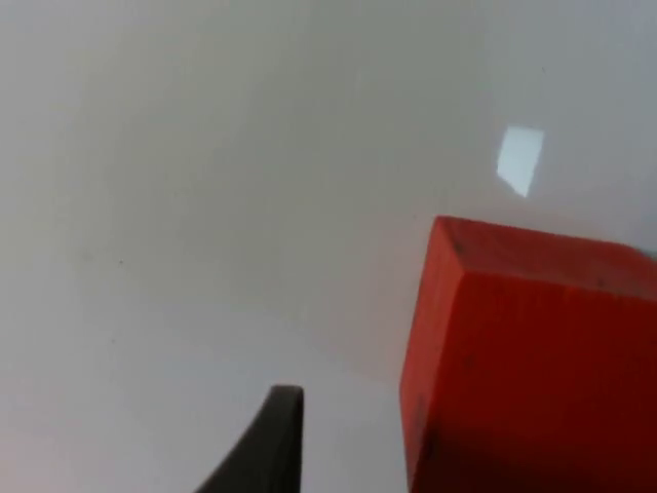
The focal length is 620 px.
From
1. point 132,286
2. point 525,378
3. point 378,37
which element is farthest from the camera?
point 132,286

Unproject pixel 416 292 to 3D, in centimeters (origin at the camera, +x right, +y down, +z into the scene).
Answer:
(2.4, 0.7, 16.8)

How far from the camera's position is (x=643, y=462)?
11.3 cm

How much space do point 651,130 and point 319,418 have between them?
0.115 metres

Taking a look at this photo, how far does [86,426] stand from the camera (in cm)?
18.8

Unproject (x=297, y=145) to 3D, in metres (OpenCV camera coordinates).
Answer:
(-0.008, -0.031, 0.163)

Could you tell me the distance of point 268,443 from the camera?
3.68 inches

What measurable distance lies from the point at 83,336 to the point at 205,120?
0.072 metres

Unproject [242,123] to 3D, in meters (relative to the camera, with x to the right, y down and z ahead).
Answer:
(-0.022, -0.037, 0.163)

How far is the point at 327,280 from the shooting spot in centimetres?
17.0

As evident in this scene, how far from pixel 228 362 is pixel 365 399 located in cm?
4.0

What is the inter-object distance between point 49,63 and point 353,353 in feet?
0.365

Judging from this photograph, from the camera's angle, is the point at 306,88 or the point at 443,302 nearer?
the point at 443,302

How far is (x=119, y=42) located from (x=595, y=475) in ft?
0.481

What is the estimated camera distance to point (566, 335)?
0.109 metres

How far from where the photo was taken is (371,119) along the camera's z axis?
0.524 feet

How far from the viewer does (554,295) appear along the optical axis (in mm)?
108

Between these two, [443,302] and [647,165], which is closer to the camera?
[443,302]

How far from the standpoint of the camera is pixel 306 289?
0.171 meters

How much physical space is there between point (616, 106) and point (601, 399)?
0.259 feet

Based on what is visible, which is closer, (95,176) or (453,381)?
(453,381)

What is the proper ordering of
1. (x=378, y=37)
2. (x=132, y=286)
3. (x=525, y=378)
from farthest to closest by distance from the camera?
(x=132, y=286), (x=378, y=37), (x=525, y=378)

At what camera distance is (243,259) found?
0.171 meters
